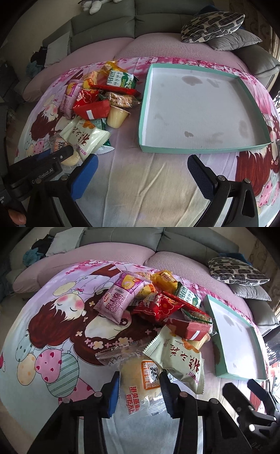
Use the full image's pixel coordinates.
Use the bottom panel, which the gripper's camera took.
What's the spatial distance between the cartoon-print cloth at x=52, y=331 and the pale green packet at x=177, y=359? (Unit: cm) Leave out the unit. 21.8
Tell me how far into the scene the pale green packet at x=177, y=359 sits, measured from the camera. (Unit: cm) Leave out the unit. 11.7
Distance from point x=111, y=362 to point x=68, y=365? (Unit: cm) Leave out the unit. 7.9
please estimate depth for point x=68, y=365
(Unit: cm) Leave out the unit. 13.9
